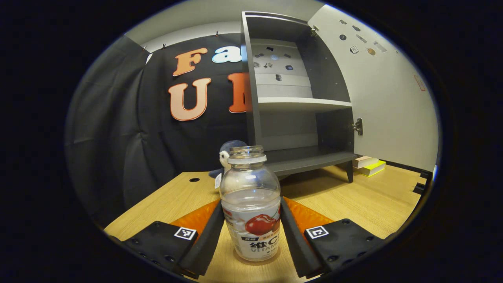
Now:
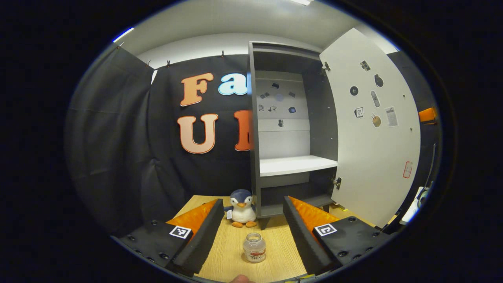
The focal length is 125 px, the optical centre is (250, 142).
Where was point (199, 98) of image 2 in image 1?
[192, 67]
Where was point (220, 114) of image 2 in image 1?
[213, 78]
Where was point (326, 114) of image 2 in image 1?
[325, 64]
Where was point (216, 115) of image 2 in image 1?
[209, 79]
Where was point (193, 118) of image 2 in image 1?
[185, 85]
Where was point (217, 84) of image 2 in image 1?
[211, 55]
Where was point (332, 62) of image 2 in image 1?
[318, 24]
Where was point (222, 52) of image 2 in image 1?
[216, 32]
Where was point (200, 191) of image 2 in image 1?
[189, 166]
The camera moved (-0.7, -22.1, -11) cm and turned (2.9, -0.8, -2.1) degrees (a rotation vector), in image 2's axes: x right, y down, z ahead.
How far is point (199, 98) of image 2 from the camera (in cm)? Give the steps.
In image 1: (192, 67)
Lens distortion: too large to triangulate
Depth ≈ 85.8 cm
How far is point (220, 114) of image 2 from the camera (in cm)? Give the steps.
In image 1: (213, 78)
Lens distortion: too large to triangulate
Depth ≈ 86.1 cm
